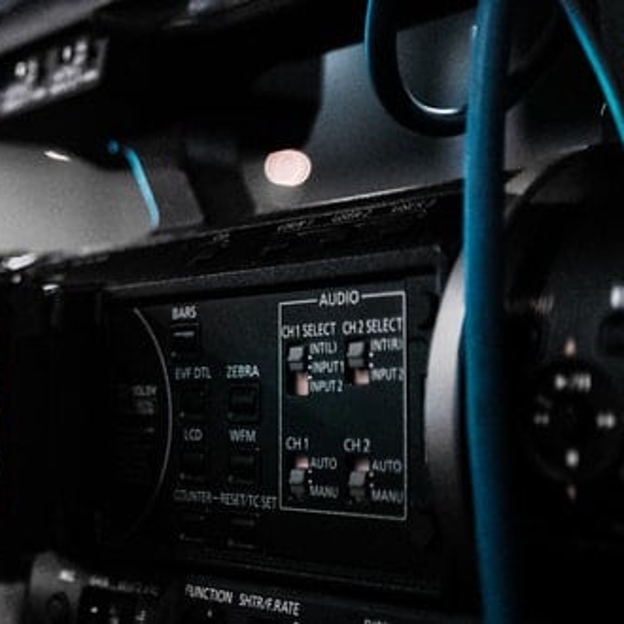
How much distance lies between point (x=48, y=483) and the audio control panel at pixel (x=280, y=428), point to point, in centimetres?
It comes to 7.8 centimetres.
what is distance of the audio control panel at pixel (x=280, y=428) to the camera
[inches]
Somewhere near 20.1 inches.
